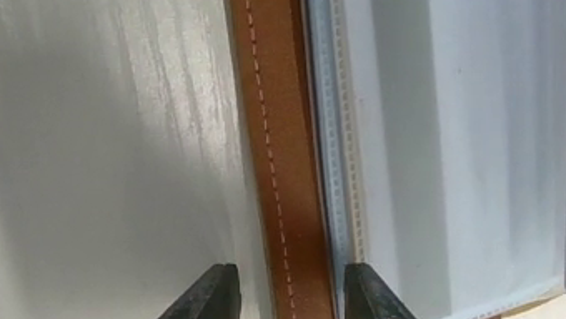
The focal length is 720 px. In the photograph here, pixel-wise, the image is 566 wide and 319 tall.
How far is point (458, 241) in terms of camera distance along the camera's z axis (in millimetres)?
154

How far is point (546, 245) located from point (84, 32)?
0.11m

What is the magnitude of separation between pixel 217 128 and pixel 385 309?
0.160ft

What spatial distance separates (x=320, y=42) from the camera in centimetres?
13.5

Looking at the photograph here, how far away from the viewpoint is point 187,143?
0.14m

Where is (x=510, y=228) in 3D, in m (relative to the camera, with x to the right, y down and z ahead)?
(0.050, 0.015, 0.158)

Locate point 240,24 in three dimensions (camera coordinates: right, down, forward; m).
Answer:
(-0.008, -0.025, 0.134)

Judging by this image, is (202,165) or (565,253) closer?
(202,165)

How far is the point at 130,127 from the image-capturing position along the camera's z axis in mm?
132

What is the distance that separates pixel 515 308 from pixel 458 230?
28mm

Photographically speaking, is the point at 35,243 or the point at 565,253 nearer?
the point at 35,243

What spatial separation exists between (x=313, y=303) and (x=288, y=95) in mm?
44

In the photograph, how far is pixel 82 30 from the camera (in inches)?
4.96

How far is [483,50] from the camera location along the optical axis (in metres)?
0.15

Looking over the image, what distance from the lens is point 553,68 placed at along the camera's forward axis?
153mm

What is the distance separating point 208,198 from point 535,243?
7.6 cm

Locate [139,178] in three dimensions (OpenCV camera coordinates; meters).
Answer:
(-0.027, 0.004, 0.135)

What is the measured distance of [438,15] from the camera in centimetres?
14.1

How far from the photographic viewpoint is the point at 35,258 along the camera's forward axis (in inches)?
5.17
